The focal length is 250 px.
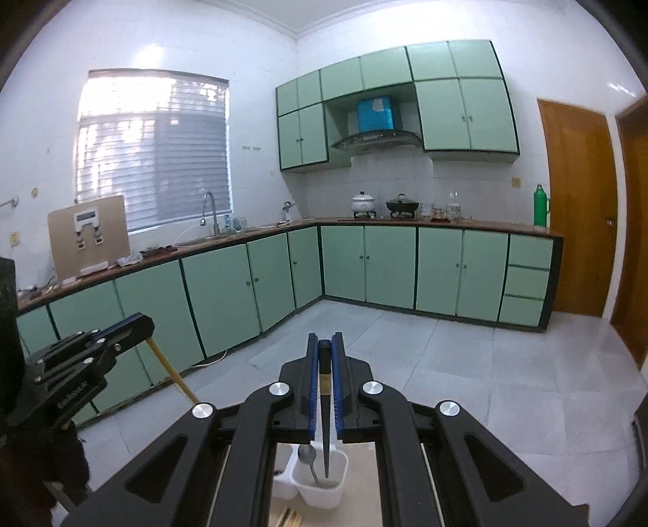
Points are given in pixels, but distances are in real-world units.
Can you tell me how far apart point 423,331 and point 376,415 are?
72.28 inches

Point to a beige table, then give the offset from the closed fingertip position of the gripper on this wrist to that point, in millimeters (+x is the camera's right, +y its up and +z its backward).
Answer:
(365,487), offset (70, -329, -183)

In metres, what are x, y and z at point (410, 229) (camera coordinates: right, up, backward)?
(0.668, 0.362, -1.814)

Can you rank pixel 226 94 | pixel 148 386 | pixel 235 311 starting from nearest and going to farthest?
pixel 148 386
pixel 235 311
pixel 226 94

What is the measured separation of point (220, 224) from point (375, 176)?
5.220 ft

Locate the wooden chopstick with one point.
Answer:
[172,375]

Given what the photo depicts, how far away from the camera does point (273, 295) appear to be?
1.89 metres

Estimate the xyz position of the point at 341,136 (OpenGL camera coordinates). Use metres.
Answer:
(0.182, 1.454, -2.289)

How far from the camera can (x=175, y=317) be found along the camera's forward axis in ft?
4.15

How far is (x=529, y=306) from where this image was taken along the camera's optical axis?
1378mm

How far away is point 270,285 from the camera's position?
73.35 inches

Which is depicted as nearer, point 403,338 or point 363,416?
point 363,416

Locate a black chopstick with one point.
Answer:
(326, 430)

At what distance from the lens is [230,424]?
6.6cm

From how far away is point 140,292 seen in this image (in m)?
1.07

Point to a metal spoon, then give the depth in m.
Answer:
[309, 456], 0.282 m

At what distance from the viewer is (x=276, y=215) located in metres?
2.56

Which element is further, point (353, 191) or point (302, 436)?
point (353, 191)

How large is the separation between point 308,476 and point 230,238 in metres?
1.58

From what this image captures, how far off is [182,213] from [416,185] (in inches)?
83.03

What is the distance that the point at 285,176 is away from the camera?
2.60m
